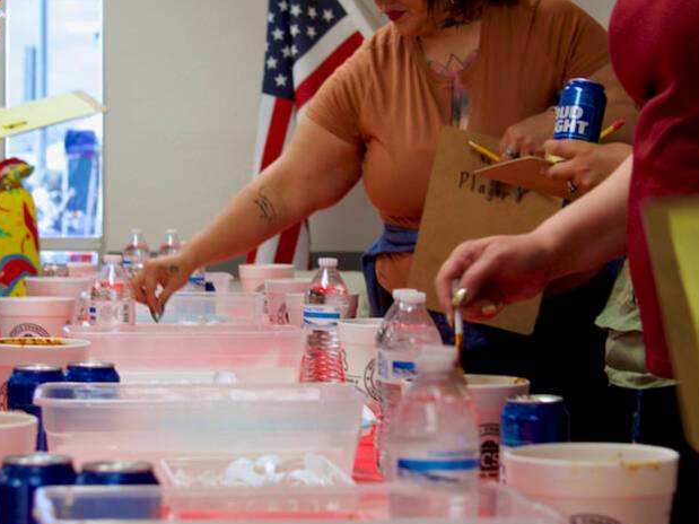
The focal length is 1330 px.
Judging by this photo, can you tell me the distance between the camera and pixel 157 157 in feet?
18.8

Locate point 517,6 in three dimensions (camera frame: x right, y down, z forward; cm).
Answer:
(33, -50, 258)

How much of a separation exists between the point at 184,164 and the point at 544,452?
15.7 feet

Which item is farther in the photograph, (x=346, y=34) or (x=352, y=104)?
(x=346, y=34)

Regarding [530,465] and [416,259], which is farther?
[416,259]

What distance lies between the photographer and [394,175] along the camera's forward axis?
8.62 feet

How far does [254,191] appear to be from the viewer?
8.96 ft

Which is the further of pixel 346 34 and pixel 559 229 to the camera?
pixel 346 34

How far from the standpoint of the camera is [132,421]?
1331 millimetres

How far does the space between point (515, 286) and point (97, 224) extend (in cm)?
435

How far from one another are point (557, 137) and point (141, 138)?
12.6ft

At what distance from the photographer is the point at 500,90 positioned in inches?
99.2

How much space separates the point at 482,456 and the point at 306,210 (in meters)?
1.45

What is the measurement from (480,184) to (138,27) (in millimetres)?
3696

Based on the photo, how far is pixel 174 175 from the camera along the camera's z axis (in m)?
5.74

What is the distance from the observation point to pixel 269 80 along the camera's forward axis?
5.51 meters

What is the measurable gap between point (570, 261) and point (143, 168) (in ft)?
14.1

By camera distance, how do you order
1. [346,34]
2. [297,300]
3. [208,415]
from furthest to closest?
[346,34] → [297,300] → [208,415]

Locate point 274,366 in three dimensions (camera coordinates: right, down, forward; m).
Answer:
(-0.12, 0.17, 2.18)

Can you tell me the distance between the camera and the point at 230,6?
576 centimetres

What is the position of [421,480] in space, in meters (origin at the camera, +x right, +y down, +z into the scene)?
(0.06, 0.17, 1.03)

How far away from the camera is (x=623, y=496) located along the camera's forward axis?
100 centimetres

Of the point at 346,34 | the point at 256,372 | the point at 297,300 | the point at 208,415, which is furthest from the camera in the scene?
the point at 346,34
